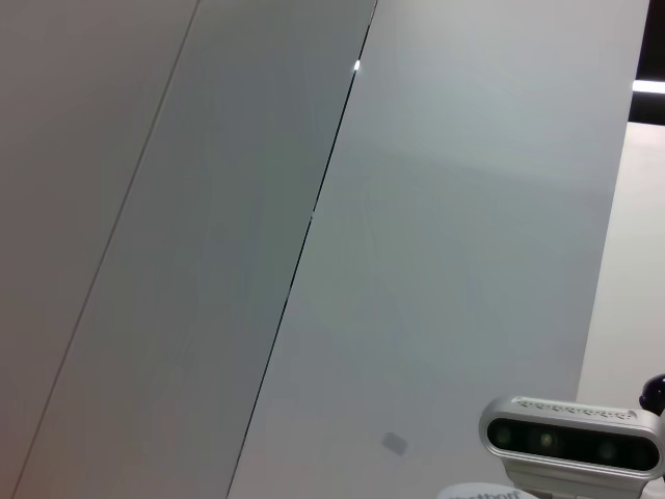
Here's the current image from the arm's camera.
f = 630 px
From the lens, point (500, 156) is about 87.1 cm away.
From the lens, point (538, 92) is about 88.2 cm away.
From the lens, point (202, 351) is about 70.0 cm away.
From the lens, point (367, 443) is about 81.7 cm away.
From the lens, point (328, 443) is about 82.7 cm away.
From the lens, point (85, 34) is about 45.4 cm away.
